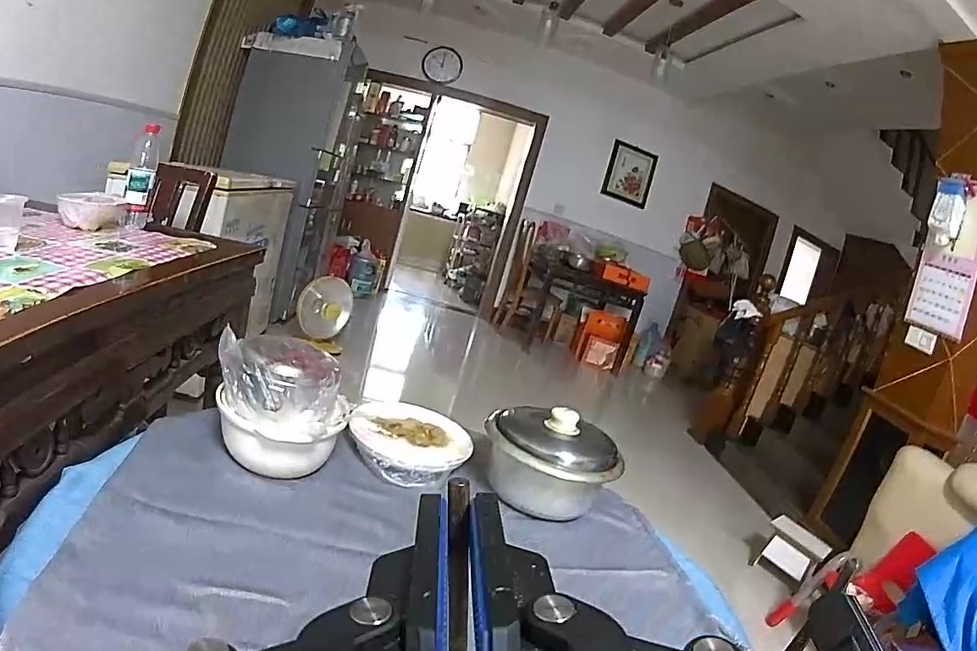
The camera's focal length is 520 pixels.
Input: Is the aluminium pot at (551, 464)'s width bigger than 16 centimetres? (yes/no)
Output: Yes
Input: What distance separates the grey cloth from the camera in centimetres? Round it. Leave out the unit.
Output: 47
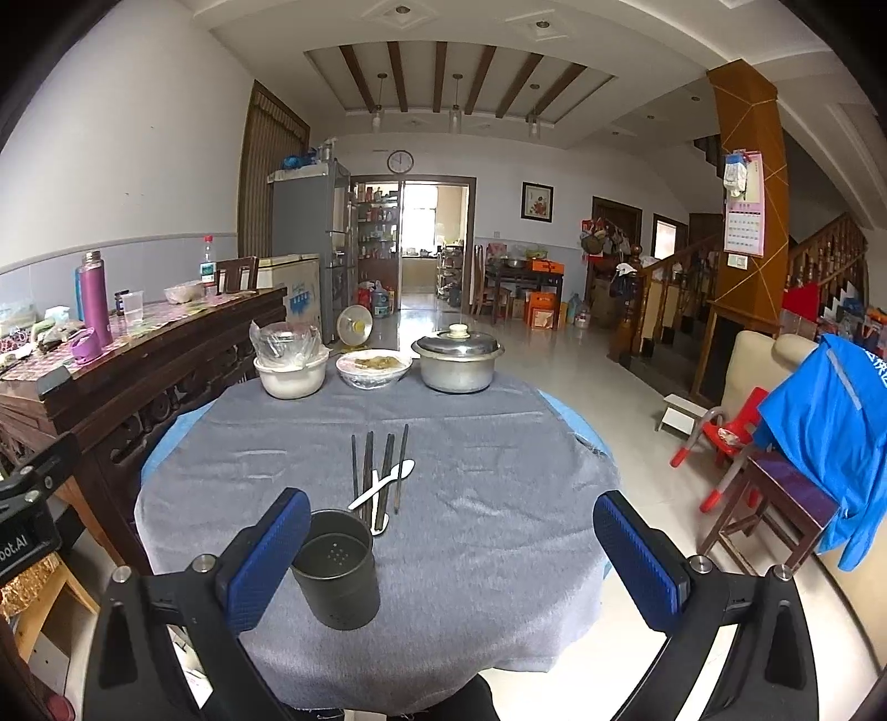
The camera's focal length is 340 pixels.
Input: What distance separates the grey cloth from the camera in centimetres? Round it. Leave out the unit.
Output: 36
